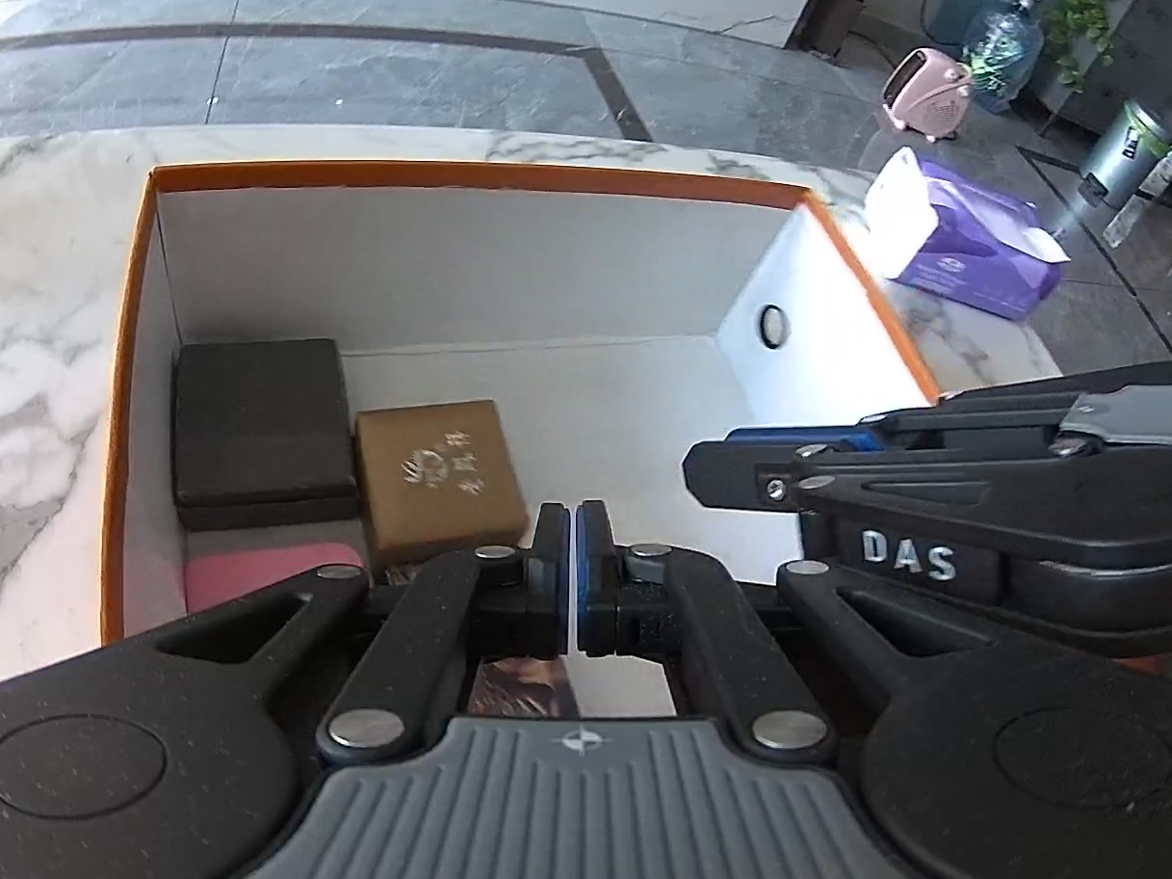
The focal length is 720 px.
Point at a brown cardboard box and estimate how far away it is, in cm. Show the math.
Location: (435, 466)
Opposite edges: (364, 490), (512, 466)
Apparent size = √((512 − 364)² + (490 − 466)²) = 150 px
True size ≈ 5.7 cm
Distance from the camera = focal length × true size / apparent size = 720 × 5.7 / 150 = 27.4 cm
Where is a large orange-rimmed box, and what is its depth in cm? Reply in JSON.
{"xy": [596, 301], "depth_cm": 36.2}
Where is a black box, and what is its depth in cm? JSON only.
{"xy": [259, 414], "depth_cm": 26.6}
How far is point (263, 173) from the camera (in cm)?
24.2
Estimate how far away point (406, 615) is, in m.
0.081
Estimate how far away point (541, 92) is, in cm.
133.2
